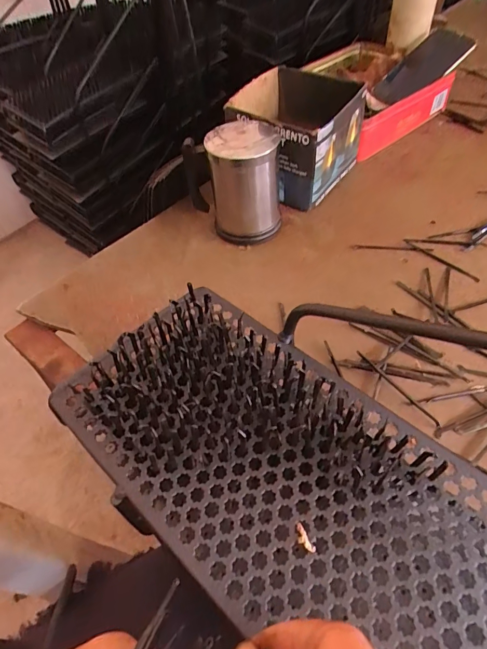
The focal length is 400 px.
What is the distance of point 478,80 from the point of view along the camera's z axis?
698mm

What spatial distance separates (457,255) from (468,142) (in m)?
0.247

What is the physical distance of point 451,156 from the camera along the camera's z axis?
0.571 metres

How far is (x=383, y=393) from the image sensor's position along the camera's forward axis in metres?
0.341

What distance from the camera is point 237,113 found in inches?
18.71

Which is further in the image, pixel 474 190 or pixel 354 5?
pixel 354 5

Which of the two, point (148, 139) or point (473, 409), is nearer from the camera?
point (473, 409)

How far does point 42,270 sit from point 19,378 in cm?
40.7

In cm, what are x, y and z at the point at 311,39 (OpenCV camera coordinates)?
(17.7, -74.3, 104.8)

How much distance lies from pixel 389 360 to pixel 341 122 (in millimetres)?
281

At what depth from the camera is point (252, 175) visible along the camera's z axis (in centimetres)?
42.5

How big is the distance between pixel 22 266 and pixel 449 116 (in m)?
1.448

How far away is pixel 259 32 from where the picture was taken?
3.126 ft

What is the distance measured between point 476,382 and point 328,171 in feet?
1.007

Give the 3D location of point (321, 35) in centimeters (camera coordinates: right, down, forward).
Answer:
(20.4, -75.6, 105.0)

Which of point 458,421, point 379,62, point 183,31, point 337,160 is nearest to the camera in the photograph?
point 458,421

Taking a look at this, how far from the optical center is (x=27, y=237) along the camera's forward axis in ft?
4.935

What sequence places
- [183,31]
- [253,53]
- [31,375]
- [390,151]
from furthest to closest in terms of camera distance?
[31,375]
[253,53]
[183,31]
[390,151]

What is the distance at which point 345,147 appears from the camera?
20.02 inches

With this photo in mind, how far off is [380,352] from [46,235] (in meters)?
1.479

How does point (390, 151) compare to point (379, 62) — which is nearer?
point (390, 151)

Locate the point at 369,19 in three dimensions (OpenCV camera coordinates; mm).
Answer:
(337, -812, 1070)

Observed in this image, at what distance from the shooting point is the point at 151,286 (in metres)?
1.413
